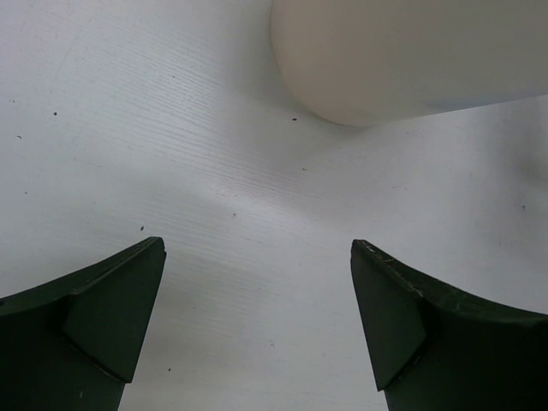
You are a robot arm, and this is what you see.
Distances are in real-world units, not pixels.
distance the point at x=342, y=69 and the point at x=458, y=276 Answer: Roughly 27.4 cm in a straight line.
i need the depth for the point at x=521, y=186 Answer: Around 38.0 cm.
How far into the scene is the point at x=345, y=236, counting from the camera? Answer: Around 31.9 cm.
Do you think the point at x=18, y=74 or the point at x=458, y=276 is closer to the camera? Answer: the point at x=18, y=74
